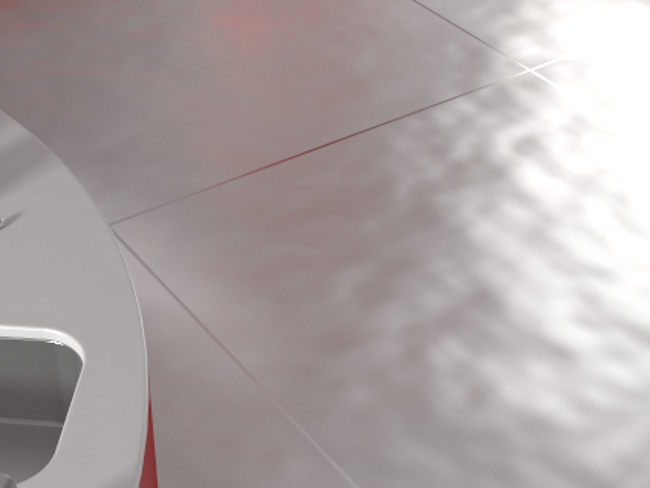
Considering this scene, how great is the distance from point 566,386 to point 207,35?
1.93 m

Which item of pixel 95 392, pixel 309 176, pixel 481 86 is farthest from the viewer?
pixel 481 86

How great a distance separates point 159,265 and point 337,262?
46 centimetres

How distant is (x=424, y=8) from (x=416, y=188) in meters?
1.10

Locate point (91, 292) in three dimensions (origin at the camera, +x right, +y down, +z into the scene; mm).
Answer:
(-349, 73, 2001)

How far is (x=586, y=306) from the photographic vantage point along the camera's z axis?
11.1ft

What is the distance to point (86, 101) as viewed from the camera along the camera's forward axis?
4.16 meters

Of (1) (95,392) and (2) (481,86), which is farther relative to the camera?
(2) (481,86)

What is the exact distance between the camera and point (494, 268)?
351 centimetres

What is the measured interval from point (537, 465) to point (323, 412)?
1.59ft

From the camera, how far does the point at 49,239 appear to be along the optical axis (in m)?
2.11

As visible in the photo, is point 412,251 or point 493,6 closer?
point 412,251

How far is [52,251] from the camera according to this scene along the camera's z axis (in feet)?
6.83

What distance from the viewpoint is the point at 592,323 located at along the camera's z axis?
3345mm

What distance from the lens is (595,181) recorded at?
12.6 ft

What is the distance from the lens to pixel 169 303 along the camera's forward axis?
3374mm

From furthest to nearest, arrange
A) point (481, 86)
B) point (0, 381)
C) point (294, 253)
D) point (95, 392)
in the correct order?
point (481, 86), point (294, 253), point (0, 381), point (95, 392)

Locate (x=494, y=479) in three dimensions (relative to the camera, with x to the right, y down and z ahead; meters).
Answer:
(0.36, 0.50, 2.92)

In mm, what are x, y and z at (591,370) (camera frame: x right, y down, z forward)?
(614, 295, 3205)

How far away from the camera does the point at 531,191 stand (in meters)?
3.79

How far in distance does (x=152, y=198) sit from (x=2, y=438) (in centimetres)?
179

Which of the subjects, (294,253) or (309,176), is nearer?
(294,253)

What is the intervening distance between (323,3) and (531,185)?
1247mm
